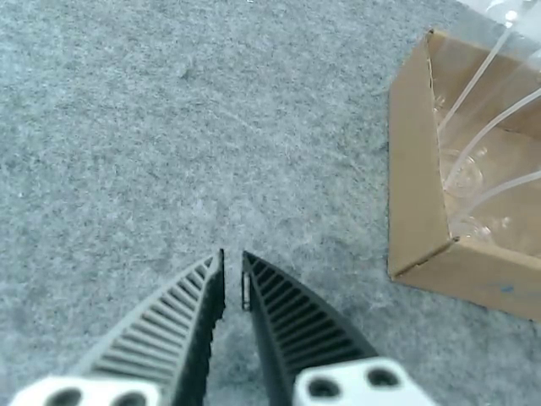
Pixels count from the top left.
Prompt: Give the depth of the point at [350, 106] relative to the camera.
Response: 0.267 m

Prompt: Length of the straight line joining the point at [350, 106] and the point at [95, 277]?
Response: 0.194 m

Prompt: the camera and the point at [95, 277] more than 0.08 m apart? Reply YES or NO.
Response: YES

